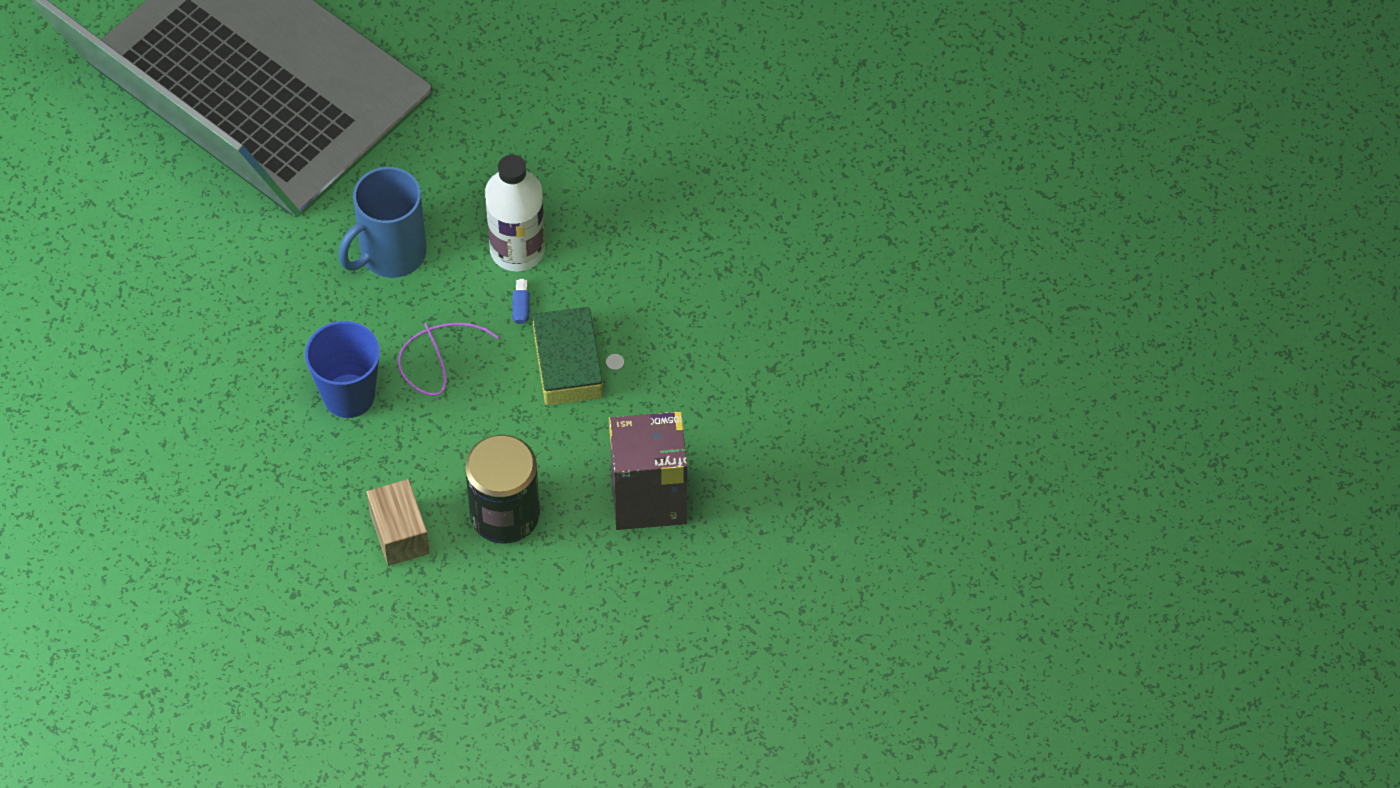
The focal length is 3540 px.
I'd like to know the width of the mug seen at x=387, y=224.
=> 0.08 meters.
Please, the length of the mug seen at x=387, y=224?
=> 0.12 meters.
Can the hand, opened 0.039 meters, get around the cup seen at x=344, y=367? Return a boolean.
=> False
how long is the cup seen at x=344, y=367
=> 0.10 meters.
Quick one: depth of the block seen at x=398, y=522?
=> 3.69 meters.
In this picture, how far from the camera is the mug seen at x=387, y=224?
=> 3.81 meters.
